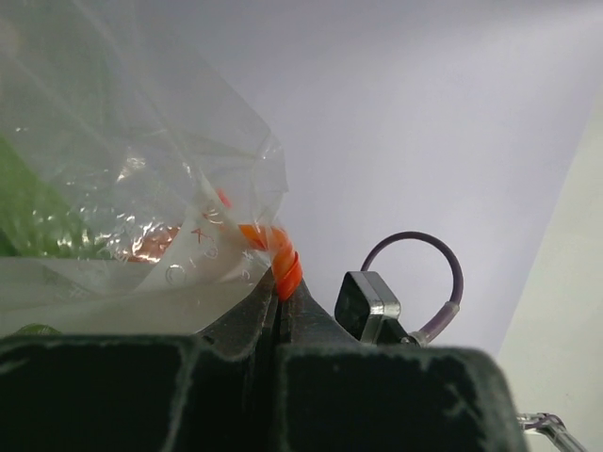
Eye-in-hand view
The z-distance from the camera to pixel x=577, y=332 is 89cm.
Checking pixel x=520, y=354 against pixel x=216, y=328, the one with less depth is pixel x=216, y=328.
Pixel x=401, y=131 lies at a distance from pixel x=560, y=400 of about 84cm.
